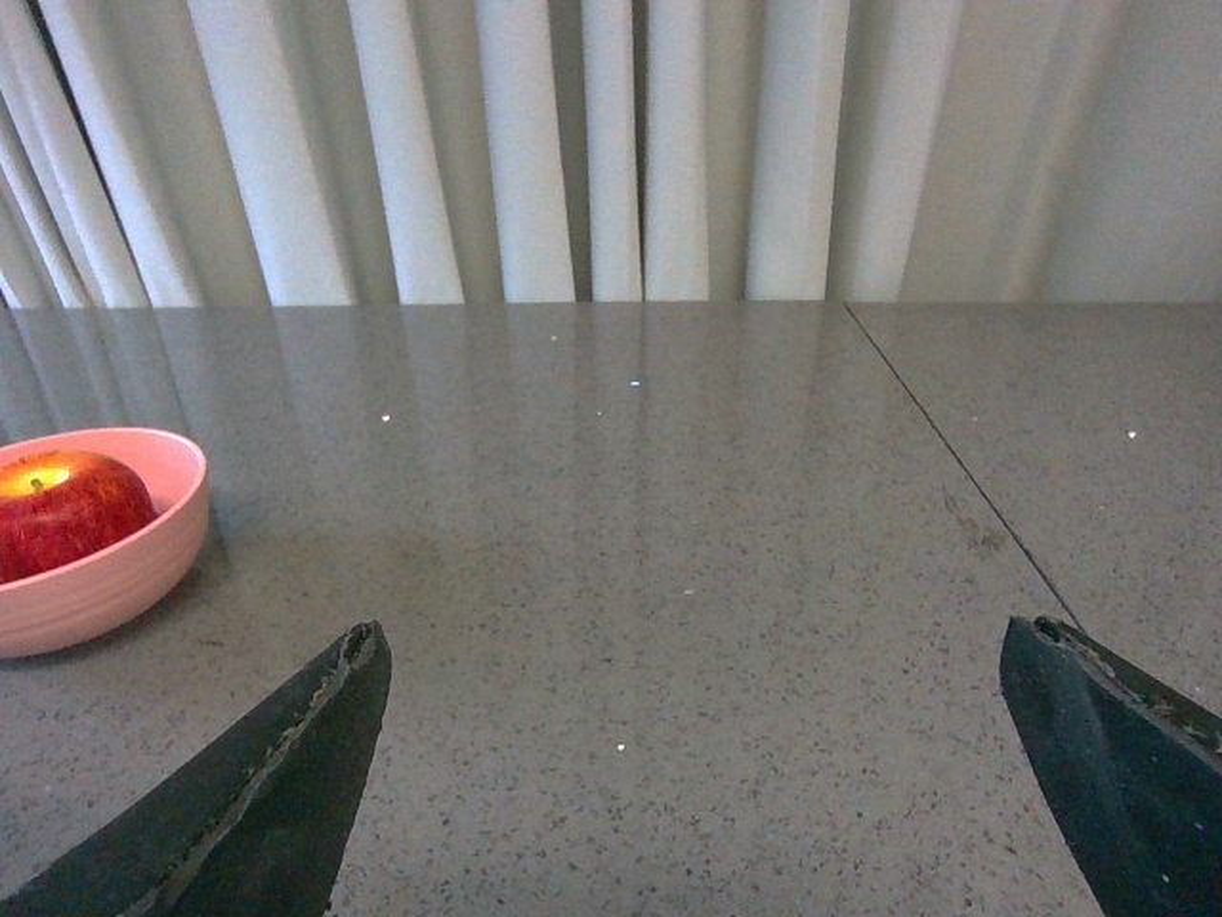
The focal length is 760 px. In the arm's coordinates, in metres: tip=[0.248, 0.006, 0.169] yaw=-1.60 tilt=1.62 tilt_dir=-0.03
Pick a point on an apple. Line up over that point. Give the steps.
Apple: at (67, 509)
Going straight down, the gripper lands: below the picture
Offset right in the picture ~ -0.228 m
Offset up in the picture ~ 0.179 m
Picture right, in the arm's axes = (cos(yaw), sin(yaw)) = (cos(-1.60), sin(-1.60)) = (-0.029, -1.000)
Picture up, in the arm's axes = (-sin(yaw), cos(yaw)) = (1.000, -0.029)
Move = offset right * picture right + offset up * picture up = -0.228 * (-0.029, -1.000) + 0.179 * (1.000, -0.029) = (0.186, 0.223) m
Goal = tip + move = (0.248, 0.006) + (0.186, 0.223) = (0.434, 0.229) m
Length of the move = sqrt(0.186**2 + 0.223**2) = 0.290 m
Lined up before moving (within 0.02 m)? 0.290 >= 0.02, so no
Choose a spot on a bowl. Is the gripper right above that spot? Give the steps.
Bowl: at (107, 564)
Going straight down, the gripper lands: below the picture
Offset right in the picture ~ -0.200 m
Offset up in the picture ~ 0.152 m
Picture right, in the arm's axes = (cos(yaw), sin(yaw)) = (cos(-1.60), sin(-1.60)) = (-0.029, -1.000)
Picture up, in the arm's axes = (-sin(yaw), cos(yaw)) = (1.000, -0.029)
Move = offset right * picture right + offset up * picture up = -0.200 * (-0.029, -1.000) + 0.152 * (1.000, -0.029) = (0.158, 0.196) m
Goal = tip + move = (0.248, 0.006) + (0.158, 0.196) = (0.406, 0.202) m
Length of the move = sqrt(0.158**2 + 0.196**2) = 0.252 m
Lined up (within 0.02 m)? 0.252 >= 0.02, so no
